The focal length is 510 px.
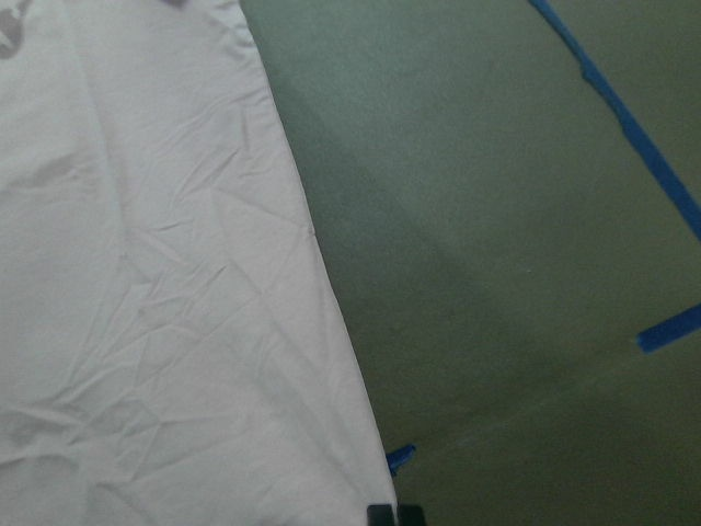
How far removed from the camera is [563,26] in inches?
11.83

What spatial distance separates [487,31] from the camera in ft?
1.01

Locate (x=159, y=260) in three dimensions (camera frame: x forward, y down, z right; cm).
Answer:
(29.5, -0.1, -11.2)

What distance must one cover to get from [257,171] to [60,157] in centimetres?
13.4

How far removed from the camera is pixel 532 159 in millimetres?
280

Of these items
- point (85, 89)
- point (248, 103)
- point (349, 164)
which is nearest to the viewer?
point (349, 164)

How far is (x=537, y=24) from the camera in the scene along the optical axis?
303mm

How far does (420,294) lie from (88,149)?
0.23 metres

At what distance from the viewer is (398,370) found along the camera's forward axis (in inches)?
10.19

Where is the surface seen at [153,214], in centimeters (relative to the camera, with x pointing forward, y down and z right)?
(30.4, -2.8, -11.9)

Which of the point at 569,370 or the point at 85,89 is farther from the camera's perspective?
the point at 85,89

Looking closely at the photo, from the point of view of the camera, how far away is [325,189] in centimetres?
29.3

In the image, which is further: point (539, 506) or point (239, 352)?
point (239, 352)

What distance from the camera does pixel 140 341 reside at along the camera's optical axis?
0.28m

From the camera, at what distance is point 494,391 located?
0.25m

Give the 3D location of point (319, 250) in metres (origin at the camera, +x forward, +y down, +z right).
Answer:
(0.283, -0.006, -0.018)

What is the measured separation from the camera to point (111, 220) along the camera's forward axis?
0.31m

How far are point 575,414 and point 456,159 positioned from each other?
0.481ft

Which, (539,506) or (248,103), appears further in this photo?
(248,103)

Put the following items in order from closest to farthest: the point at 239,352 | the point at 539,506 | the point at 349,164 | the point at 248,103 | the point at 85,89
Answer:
the point at 539,506 < the point at 239,352 < the point at 349,164 < the point at 248,103 < the point at 85,89

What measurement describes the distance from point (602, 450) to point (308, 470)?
0.14 metres

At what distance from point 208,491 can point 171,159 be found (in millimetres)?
192

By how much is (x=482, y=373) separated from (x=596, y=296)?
6.9 cm
